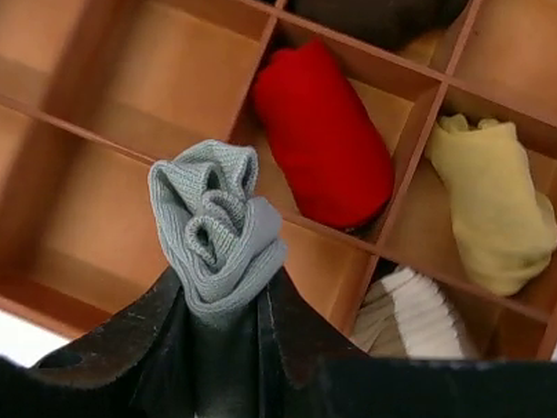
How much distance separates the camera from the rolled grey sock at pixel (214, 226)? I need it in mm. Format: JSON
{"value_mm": 117}

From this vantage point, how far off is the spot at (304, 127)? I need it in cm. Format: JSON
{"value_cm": 24.5}

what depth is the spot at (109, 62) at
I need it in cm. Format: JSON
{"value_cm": 27.9}

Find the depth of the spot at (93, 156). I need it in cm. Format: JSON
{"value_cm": 28.3}

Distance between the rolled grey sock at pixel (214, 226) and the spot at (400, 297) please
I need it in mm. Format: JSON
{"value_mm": 147}

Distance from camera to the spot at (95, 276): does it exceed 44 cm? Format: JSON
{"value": false}

